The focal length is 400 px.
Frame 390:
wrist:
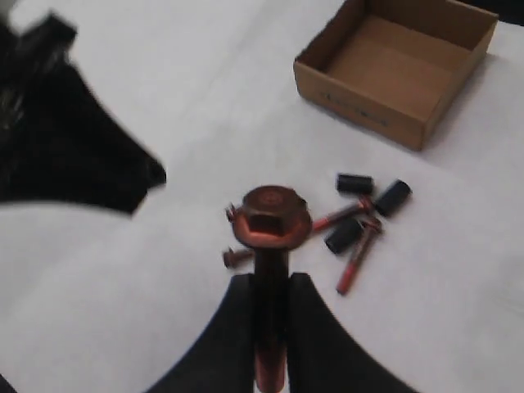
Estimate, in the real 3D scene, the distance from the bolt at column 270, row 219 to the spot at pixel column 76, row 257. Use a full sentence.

The spot at pixel column 76, row 257 lies at a distance from the bolt at column 270, row 219 of about 41.8cm.

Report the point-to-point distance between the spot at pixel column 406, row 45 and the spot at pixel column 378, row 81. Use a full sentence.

The segment joining the spot at pixel column 406, row 45 and the spot at pixel column 378, row 81 has a length of 6.1cm.

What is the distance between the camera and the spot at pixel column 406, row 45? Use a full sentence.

The estimated depth of the spot at pixel column 406, row 45 from the camera is 46.9cm.

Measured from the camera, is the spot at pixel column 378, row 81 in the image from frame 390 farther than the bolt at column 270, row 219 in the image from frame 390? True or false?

True

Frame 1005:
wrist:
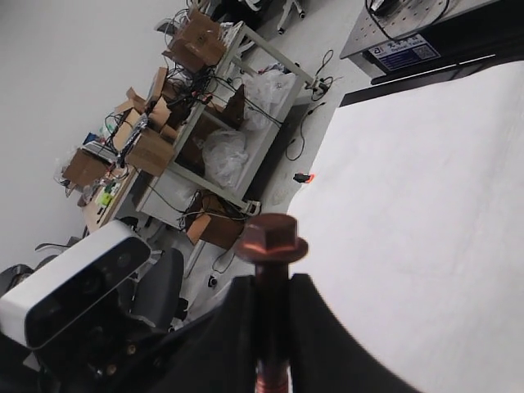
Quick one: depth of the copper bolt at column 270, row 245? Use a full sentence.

Relative to the camera, the copper bolt at column 270, row 245 sits at a depth of 10.5cm.

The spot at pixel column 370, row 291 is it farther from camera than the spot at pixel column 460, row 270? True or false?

True

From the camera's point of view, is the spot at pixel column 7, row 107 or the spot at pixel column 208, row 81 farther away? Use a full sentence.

When the spot at pixel column 208, row 81 and the spot at pixel column 7, row 107 are compared by camera distance, the farther is the spot at pixel column 7, row 107.

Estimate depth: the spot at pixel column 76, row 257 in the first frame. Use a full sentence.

The depth of the spot at pixel column 76, row 257 in the first frame is 44.3cm.

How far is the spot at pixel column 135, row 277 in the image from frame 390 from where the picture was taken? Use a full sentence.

Looking through the camera, the spot at pixel column 135, row 277 in the image from frame 390 is about 41.6cm away.

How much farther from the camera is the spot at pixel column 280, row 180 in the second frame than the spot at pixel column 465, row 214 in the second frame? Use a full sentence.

The depth gap between the spot at pixel column 465, row 214 in the second frame and the farther spot at pixel column 280, row 180 in the second frame is 202.8cm.

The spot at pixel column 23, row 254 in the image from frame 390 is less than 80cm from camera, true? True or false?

True

